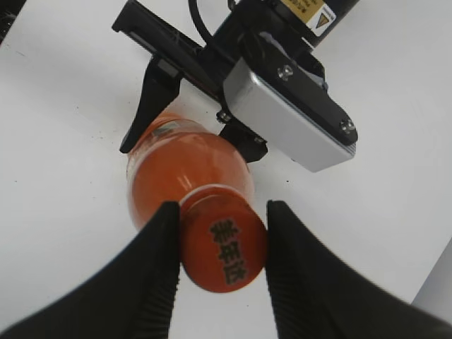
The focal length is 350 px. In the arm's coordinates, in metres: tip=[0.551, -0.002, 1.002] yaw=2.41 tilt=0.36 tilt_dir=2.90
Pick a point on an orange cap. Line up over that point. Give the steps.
Orange cap: pixel (223, 234)
Spot straight below the gripper: (224, 229)
Offset right in the picture ≈ -0.005 m
Offset up in the picture ≈ 0.004 m
Picture right, in the arm's axes = (cos(yaw), sin(yaw)) = (cos(2.41), sin(2.41)) = (-0.744, 0.668)
Picture up, in the arm's axes = (-sin(yaw), cos(yaw)) = (-0.668, -0.744)
Move = offset right * picture right + offset up * picture up = -0.005 * (-0.744, 0.668) + 0.004 * (-0.668, -0.744) = (0.001, -0.006) m
New position = tip + move = (0.551, -0.002) + (0.001, -0.006) = (0.552, -0.008) m
Length of the move = sqrt(0.001^2 + (-0.006)^2) = 0.006 m
Lined up before the move (within 0.02 m)? 0.006 < 0.02, so yes
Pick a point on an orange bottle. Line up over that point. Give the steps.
Orange bottle: pixel (181, 162)
Spot straight below the gripper: (224, 229)
Offset right in the picture ≈ -0.007 m
Offset up in the picture ≈ 0.015 m
Picture right, in the arm's axes = (cos(yaw), sin(yaw)) = (cos(2.41), sin(2.41)) = (-0.744, 0.668)
Picture up, in the arm's axes = (-sin(yaw), cos(yaw)) = (-0.668, -0.744)
Move = offset right * picture right + offset up * picture up = -0.007 * (-0.744, 0.668) + 0.015 * (-0.668, -0.744) = (-0.005, -0.016) m
New position = tip + move = (0.551, -0.002) + (-0.005, -0.016) = (0.546, -0.018) m
Length of the move = sqrt((-0.005)^2 + (-0.016)^2) = 0.017 m
Lined up before the move (within 0.02 m)? 0.017 < 0.02, so yes
